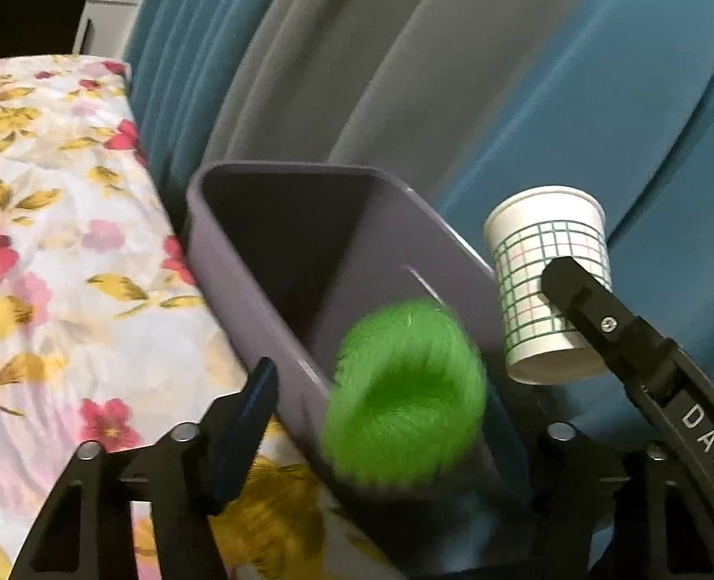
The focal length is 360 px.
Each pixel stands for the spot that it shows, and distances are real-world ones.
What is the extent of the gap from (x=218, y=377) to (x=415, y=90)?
0.288 m

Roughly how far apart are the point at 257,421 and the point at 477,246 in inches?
11.37

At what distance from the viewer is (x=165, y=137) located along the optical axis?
1.825 feet

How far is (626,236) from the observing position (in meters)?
0.230

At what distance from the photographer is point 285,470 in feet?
0.486

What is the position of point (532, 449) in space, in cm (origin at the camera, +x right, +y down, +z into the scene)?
(4.1, 3.8, 7.1)

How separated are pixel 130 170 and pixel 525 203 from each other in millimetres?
267

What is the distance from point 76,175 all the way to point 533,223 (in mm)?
290

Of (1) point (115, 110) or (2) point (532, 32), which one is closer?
(2) point (532, 32)

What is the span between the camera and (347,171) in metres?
0.308

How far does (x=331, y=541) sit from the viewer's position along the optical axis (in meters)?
0.132

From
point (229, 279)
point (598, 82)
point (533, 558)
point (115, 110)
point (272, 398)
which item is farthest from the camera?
point (115, 110)

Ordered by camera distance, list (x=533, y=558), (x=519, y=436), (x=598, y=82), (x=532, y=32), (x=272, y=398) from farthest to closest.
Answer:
(x=532, y=32) → (x=598, y=82) → (x=272, y=398) → (x=519, y=436) → (x=533, y=558)

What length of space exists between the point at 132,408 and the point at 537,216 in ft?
0.660

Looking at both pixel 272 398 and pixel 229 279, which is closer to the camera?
pixel 272 398

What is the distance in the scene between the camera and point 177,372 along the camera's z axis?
0.501 feet

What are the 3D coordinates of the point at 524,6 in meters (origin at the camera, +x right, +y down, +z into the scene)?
(0.148, -0.254, 0.217)

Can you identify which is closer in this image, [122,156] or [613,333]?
[613,333]

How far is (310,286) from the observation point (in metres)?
0.409

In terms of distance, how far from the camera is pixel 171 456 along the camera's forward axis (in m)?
0.068

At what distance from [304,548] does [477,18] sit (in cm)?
39.0

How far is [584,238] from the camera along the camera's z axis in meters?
0.132

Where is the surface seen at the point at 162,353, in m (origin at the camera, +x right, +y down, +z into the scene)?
(-0.096, 0.032, 0.154)
